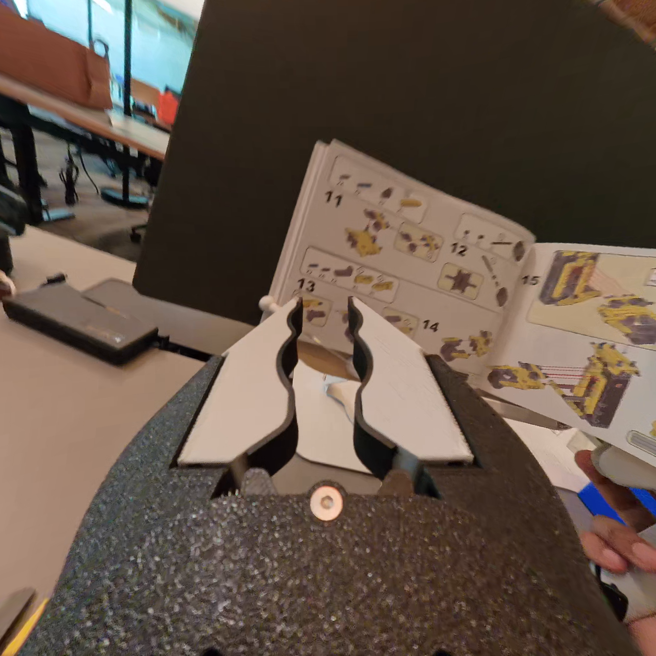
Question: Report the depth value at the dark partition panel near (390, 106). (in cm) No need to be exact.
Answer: ~17 cm

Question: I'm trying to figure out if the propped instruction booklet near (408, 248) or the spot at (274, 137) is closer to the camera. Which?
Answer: The spot at (274, 137)

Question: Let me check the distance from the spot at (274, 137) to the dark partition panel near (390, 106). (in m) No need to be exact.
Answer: ~0.07 m

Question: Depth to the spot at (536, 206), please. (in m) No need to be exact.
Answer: ~0.21 m

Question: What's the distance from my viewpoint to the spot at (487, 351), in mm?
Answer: ~218 mm

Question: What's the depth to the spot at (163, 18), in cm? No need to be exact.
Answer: ~398 cm

